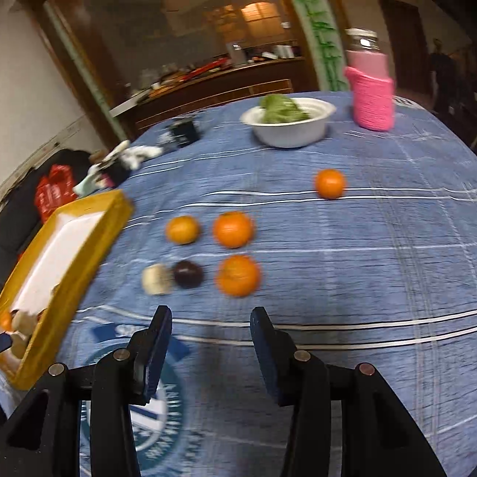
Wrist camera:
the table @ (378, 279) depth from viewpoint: 14.1 centimeters.
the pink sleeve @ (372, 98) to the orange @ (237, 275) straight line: 36.3 centimeters.
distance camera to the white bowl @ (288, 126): 25.4 centimeters.
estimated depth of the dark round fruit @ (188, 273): 19.5 centimeters.
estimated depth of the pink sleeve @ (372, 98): 22.2 centimeters.
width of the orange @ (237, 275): 3.4 centimeters.
